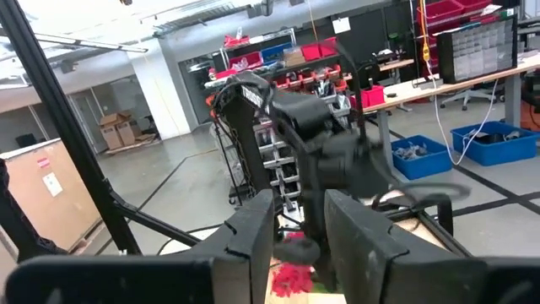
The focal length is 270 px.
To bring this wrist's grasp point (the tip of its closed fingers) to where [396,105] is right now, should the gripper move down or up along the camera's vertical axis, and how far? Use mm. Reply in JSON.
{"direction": "up", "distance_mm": 392}

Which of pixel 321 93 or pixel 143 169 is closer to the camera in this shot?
pixel 321 93

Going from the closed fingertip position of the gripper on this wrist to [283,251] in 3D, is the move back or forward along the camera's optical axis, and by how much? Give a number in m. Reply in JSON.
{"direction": "forward", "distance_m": 0.238}

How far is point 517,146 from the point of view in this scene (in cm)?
224.2

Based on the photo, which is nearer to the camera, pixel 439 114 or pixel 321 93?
pixel 321 93

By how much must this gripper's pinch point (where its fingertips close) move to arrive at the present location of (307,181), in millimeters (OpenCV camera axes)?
(39, 21, 263)

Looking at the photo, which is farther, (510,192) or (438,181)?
(438,181)

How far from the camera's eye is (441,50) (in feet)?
6.909

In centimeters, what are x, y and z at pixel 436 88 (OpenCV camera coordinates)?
(129.9, -51.0, 211.2)

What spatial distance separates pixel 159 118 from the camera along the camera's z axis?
5.586 metres

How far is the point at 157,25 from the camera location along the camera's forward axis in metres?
4.798

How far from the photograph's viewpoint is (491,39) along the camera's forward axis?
201.1 centimetres

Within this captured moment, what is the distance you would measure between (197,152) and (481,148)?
13.734 feet

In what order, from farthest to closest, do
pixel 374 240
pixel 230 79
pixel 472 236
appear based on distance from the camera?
pixel 472 236 → pixel 230 79 → pixel 374 240

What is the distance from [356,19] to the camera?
4.439 meters

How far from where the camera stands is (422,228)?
62.5 centimetres

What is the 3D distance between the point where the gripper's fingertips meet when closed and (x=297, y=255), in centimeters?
25.0

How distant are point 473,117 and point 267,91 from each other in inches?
148.92

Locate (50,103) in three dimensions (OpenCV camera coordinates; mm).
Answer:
(-459, -104, 558)

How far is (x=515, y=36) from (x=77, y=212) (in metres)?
4.243

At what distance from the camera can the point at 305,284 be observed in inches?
20.10

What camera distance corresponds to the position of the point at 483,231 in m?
1.659

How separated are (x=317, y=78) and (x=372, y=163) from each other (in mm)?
1937

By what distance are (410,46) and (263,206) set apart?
498.5cm

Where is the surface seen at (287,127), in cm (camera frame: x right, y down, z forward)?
(2.2, -3.6, 37.0)

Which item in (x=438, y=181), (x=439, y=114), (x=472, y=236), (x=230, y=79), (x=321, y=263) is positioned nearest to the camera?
(x=321, y=263)

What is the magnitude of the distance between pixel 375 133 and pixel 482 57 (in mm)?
1606
